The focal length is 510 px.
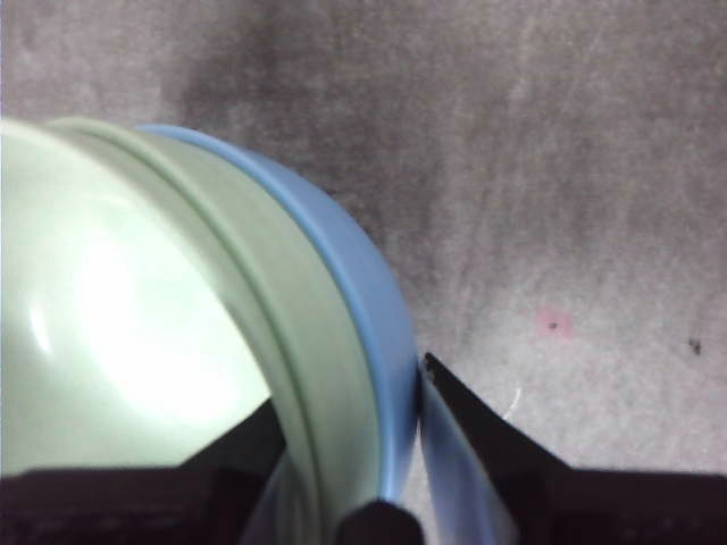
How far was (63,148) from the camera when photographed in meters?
0.089

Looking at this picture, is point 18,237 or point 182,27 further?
point 182,27

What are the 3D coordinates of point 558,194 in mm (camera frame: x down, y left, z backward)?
(-22, -54, -149)

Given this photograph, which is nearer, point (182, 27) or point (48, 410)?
point (48, 410)

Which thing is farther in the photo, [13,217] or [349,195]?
[349,195]

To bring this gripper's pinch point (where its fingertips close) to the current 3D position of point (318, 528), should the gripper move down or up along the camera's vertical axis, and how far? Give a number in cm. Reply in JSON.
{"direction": "down", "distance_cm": 1.9}

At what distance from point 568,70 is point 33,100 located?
0.206 m

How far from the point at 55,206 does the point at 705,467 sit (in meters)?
0.193

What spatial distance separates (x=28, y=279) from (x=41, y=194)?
0.027m

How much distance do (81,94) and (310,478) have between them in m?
0.187

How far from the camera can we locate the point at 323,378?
89 millimetres

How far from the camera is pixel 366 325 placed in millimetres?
103

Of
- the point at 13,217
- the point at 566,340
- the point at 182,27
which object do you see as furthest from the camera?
the point at 182,27

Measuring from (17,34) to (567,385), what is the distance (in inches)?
9.81

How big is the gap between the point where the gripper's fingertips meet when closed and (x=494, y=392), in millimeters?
54

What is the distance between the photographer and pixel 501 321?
16.2cm

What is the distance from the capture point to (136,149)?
0.092m

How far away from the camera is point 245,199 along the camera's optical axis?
3.86 inches

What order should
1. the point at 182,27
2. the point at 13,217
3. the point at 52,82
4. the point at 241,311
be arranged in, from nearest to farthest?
the point at 241,311 < the point at 13,217 < the point at 182,27 < the point at 52,82

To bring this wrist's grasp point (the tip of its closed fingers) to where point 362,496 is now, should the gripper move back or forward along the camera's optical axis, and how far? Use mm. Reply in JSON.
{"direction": "back", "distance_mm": 35}

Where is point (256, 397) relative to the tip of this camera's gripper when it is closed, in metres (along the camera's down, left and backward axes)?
(0.011, 0.033, -0.013)

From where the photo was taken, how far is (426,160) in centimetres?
16.0

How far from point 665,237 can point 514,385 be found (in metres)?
0.062

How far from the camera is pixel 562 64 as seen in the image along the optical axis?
142mm

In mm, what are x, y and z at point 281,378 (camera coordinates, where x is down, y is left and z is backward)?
(18, 15, -83)

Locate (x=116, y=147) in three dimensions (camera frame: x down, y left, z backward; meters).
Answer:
(-0.022, 0.046, -0.093)

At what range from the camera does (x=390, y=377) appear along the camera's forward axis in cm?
10.6
